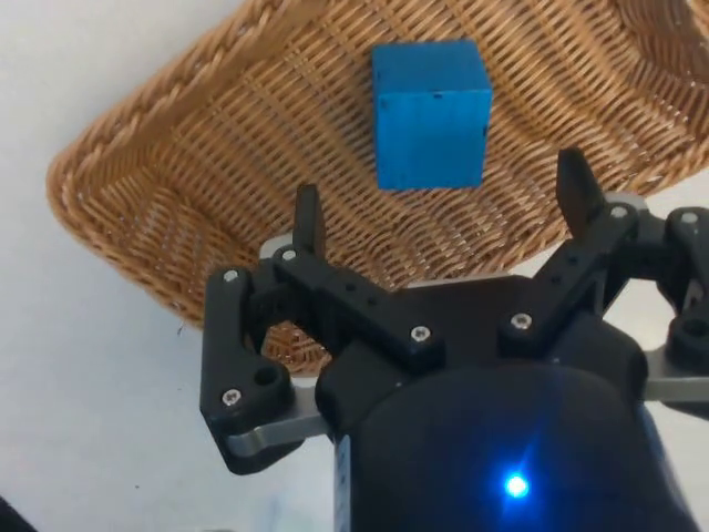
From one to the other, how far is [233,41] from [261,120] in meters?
0.075

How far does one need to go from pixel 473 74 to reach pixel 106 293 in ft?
0.921

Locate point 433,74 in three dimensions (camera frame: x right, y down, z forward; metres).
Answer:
(0.034, -0.091, 0.302)

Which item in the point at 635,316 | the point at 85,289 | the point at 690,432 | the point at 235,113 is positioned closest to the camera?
the point at 235,113

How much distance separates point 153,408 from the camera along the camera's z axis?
1.743 ft

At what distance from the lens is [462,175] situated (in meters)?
0.325

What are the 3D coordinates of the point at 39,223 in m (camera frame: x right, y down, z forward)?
(-0.190, -0.033, 0.408)

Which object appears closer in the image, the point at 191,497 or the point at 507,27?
the point at 507,27

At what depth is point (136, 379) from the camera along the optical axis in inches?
19.97

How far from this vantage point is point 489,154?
1.221ft

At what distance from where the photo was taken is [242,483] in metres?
0.605

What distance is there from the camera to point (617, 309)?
47.1 cm

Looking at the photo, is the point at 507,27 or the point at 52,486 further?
the point at 52,486

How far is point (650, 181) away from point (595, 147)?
3.4 centimetres

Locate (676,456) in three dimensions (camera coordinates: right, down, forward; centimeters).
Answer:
(28.1, 15.7, 59.8)

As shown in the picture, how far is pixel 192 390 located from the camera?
20.40 inches

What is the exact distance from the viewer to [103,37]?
0.332 meters

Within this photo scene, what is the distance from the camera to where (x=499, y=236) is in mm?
367

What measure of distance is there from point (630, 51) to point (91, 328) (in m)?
0.377

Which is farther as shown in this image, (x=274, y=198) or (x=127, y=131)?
(x=274, y=198)

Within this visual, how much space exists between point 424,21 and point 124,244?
0.187m

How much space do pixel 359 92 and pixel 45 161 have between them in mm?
180

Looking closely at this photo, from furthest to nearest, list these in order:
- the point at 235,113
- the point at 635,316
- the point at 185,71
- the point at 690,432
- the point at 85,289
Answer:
the point at 690,432 → the point at 635,316 → the point at 85,289 → the point at 235,113 → the point at 185,71
